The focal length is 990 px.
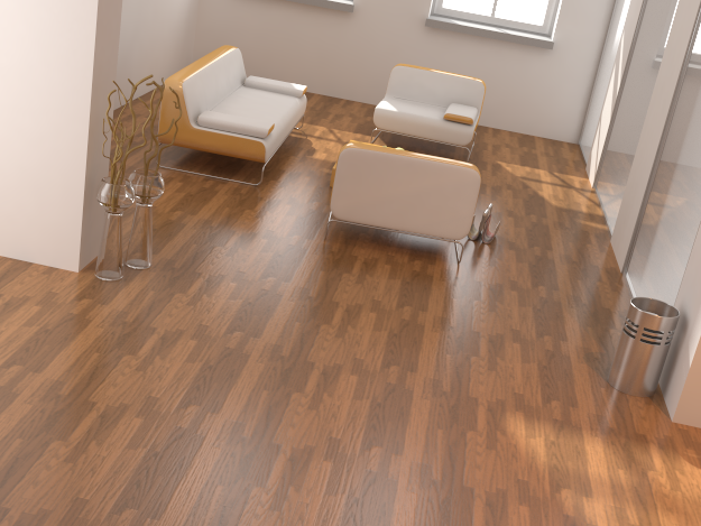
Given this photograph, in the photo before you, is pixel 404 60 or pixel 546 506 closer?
pixel 546 506

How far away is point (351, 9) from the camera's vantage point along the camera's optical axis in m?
10.5

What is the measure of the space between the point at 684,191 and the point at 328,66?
18.9ft

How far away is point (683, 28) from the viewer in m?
6.58

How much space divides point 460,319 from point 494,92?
18.0 feet

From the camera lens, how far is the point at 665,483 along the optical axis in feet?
14.2

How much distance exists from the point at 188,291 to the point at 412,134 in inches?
162

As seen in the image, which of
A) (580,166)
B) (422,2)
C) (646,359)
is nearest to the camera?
(646,359)

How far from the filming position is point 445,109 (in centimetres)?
939

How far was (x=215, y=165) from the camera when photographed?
25.2 ft

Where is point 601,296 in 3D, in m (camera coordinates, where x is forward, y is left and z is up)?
(6.39, -1.60, -0.22)

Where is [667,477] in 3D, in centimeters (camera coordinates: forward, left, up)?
(438, -139, -94)

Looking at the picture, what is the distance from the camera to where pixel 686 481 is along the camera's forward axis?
437cm

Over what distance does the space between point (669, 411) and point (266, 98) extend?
4.74 metres

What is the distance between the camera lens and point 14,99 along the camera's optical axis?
506 centimetres

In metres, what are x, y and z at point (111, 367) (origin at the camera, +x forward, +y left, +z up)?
(4.43, 1.07, -0.47)

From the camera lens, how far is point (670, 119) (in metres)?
6.48

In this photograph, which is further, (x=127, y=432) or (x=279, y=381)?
(x=279, y=381)

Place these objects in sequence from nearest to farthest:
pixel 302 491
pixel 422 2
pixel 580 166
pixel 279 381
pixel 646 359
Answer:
pixel 302 491, pixel 279 381, pixel 646 359, pixel 580 166, pixel 422 2

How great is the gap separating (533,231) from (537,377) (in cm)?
252

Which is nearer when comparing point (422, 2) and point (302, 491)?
point (302, 491)

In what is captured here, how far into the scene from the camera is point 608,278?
6737 millimetres

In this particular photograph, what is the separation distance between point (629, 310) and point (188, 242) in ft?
8.57
